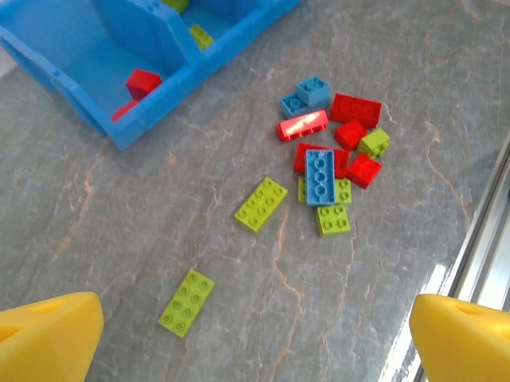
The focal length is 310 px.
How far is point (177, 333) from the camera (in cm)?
31.9
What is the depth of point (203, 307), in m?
0.338
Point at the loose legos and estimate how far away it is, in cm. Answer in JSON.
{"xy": [335, 152], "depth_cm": 39.1}
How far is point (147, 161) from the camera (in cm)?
42.3
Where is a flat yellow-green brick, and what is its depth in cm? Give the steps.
Pixel: (187, 301)
Edge pixels: (170, 331), (202, 275)
Span in the image = √((202 - 170)² + (331 - 275)²) = 64 px
True span ≈ 6.4 cm
Depth = focal length × true span / span in the image = 310 × 6.4 / 64 = 31.0 cm
